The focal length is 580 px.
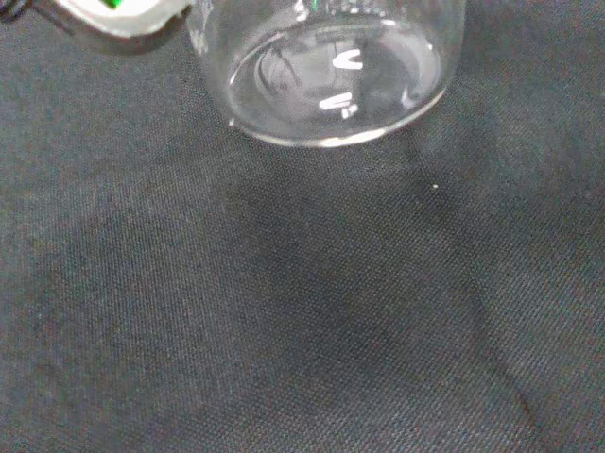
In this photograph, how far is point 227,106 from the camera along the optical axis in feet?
0.51

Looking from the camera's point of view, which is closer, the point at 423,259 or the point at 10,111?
the point at 423,259

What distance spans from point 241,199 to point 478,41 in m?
0.09

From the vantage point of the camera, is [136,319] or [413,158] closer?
[136,319]

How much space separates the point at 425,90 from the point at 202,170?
6.3 centimetres

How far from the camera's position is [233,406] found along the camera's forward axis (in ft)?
0.38

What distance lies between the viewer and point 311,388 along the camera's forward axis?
118mm

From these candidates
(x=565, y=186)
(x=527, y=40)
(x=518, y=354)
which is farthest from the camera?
(x=527, y=40)

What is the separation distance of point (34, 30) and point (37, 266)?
0.08 m

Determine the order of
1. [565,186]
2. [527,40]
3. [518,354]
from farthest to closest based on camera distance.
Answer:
1. [527,40]
2. [565,186]
3. [518,354]

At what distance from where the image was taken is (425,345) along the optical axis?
0.400 ft

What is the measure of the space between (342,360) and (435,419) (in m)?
0.02

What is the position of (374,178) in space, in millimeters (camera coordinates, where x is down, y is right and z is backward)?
(-12, 17, -144)

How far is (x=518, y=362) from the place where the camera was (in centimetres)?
12.0

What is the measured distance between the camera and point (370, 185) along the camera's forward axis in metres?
0.14

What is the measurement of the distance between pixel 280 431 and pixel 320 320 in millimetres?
24

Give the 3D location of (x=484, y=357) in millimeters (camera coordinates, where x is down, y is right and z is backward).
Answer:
(27, 37, -121)

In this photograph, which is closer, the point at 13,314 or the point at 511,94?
the point at 13,314

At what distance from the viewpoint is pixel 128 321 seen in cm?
12.6

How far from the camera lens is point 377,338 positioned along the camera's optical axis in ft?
0.40

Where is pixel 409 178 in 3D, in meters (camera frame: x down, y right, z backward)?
(-0.012, 0.026, -0.144)

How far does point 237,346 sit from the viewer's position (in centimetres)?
12.2

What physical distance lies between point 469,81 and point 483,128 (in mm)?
17
